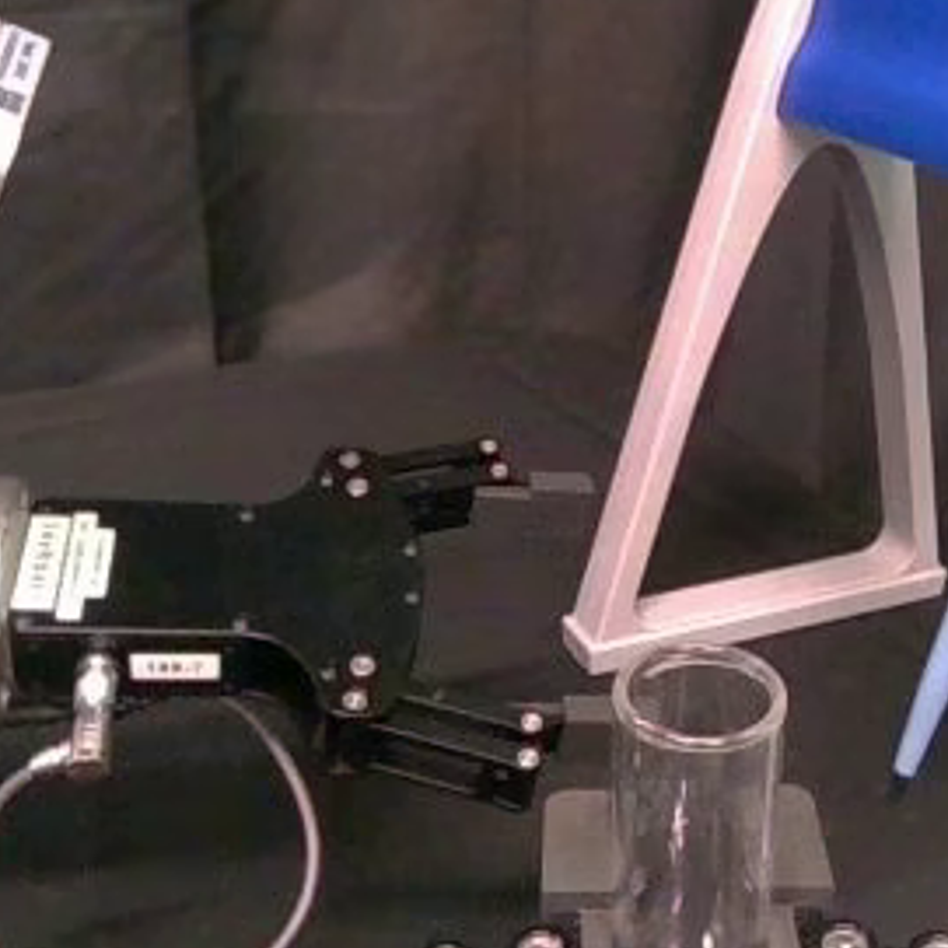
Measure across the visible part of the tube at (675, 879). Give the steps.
Actual size ≈ 1.5 cm
Endpoints: (620, 879), (771, 879)
Apparent size = 771 − 620 = 151 px
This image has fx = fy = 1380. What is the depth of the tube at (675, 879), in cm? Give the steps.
Depth = focal length × actual size / apparent size = 1380 × 1.5 / 151 = 13.7 cm
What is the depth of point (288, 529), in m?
0.353
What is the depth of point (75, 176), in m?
0.691
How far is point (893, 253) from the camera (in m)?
0.499
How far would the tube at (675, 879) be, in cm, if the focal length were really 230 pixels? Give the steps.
Depth = focal length × actual size / apparent size = 230 × 1.5 / 151 = 2.3 cm
